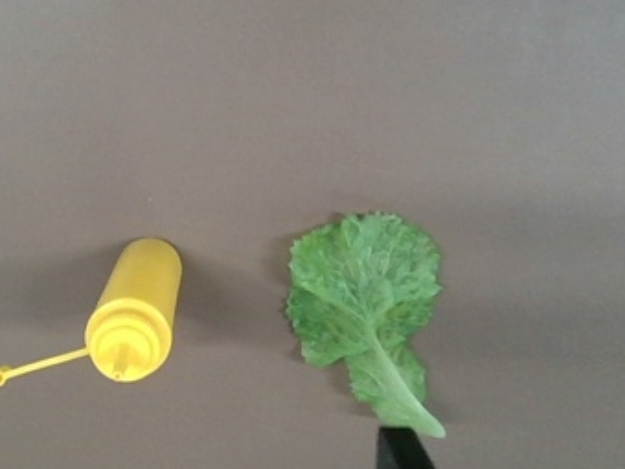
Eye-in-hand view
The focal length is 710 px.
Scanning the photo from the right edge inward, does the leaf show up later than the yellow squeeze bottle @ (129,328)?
no
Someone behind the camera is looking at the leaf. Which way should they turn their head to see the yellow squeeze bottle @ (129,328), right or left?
left
